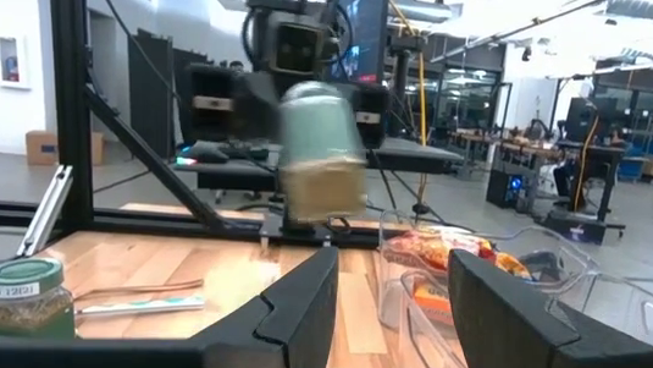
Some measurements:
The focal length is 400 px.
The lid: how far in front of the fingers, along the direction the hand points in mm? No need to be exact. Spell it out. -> one hundred forty-two millimetres
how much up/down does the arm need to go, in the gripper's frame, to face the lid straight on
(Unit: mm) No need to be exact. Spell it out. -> ninety-eight millimetres down
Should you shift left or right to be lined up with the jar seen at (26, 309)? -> left
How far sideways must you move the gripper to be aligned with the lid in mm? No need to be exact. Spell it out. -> two hundred fifty-three millimetres left
